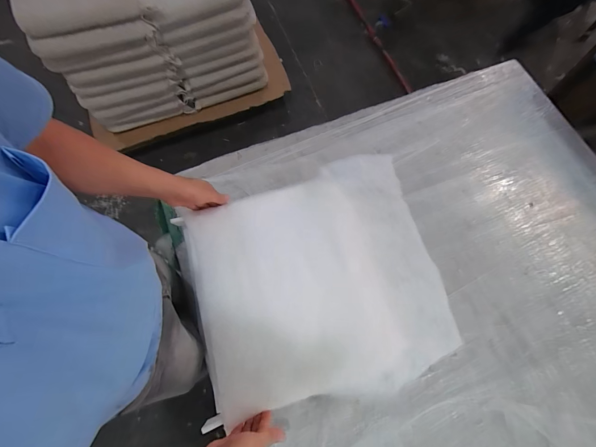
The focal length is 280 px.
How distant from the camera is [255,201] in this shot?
2.255ft

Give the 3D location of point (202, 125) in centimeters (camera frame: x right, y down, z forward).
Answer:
(-53.7, -54.8, 155.2)

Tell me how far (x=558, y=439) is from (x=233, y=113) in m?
1.70

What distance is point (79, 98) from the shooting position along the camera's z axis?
120.2 cm

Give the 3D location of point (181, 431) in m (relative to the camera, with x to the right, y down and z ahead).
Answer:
(-0.460, 0.824, 1.088)

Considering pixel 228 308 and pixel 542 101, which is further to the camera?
pixel 542 101

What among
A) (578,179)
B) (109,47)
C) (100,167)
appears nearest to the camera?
(100,167)

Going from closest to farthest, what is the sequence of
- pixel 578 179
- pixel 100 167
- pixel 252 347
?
pixel 100 167, pixel 252 347, pixel 578 179

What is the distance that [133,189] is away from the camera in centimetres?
49.4

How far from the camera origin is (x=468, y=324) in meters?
0.66

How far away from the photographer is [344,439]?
1.923ft

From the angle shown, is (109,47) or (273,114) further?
(273,114)

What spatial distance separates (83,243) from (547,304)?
3.053ft

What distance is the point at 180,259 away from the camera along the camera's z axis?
0.71 m

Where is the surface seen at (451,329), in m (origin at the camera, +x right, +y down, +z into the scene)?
(0.359, 0.248, 0.649)

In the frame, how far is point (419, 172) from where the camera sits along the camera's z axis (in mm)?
787

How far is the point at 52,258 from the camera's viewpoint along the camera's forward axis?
23.3 centimetres

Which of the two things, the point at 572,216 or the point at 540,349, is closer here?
the point at 540,349

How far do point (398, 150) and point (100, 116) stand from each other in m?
1.34

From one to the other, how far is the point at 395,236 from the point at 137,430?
3.969 ft

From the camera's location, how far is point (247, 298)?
25.34 inches

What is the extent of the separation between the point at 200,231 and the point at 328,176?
0.34m

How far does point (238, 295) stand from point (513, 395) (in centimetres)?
64.7
